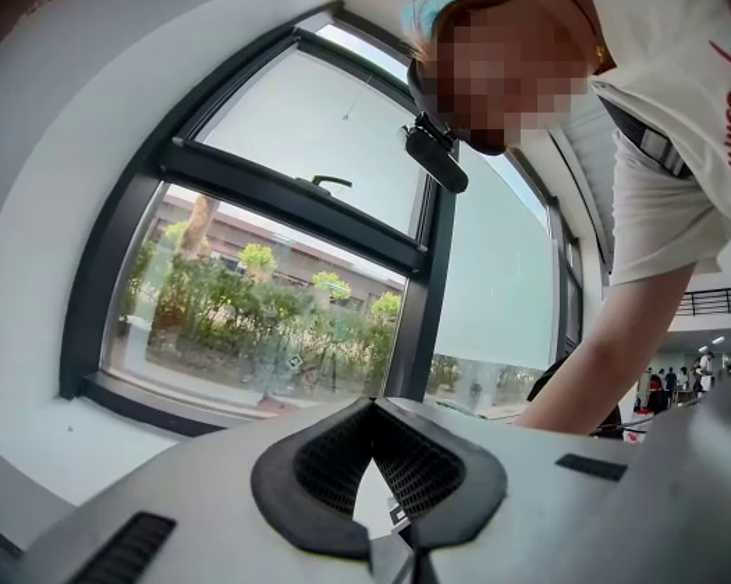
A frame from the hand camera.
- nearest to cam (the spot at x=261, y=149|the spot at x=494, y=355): spot at x=261, y=149
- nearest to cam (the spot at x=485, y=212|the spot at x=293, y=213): spot at x=293, y=213
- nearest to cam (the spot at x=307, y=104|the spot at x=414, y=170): spot at x=307, y=104
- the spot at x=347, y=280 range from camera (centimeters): 67.5
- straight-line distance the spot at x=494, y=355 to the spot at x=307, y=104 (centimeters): 143.5
